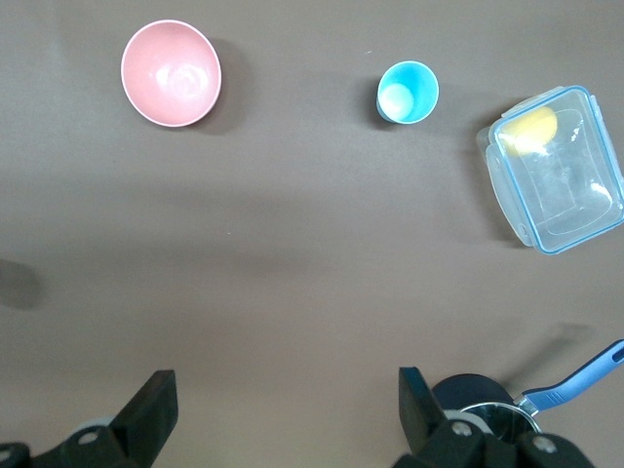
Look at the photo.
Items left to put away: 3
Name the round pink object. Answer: A bowl
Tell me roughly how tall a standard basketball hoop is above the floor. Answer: About 3 metres (10 feet)
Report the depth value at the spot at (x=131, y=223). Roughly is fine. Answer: The camera is 0.60 meters from the spot at (x=131, y=223).
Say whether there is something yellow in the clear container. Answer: Yes, there is
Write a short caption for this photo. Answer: A pink bowl, a blue cup, a clear container and a blue-handled pan sit on a grey surface.
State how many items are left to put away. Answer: 3 items
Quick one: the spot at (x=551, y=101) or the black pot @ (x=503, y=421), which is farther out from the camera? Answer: The black pot @ (x=503, y=421) is further.
